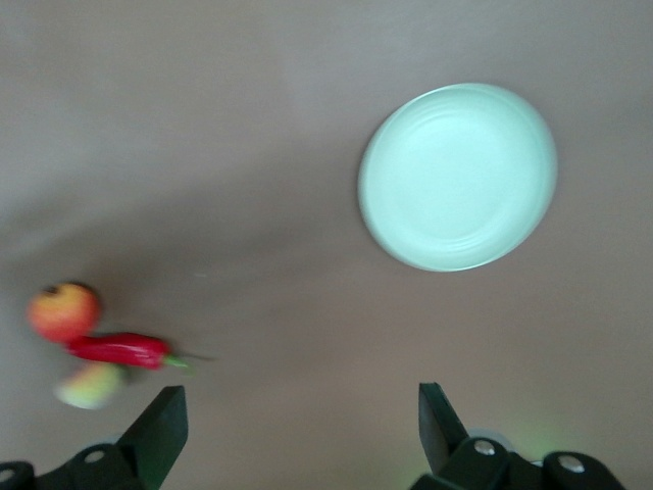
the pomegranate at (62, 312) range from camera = 523 millimetres
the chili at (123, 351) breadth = 44 millimetres
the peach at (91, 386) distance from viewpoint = 552 millimetres
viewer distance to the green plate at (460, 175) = 488 millimetres
